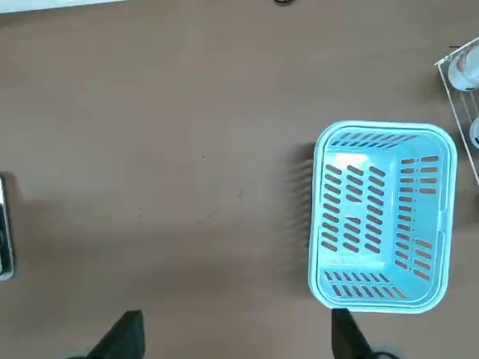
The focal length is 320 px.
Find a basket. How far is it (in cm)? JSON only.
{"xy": [381, 215], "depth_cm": 60.1}
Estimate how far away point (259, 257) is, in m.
0.610
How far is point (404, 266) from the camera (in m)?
0.555
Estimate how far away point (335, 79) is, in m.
0.590
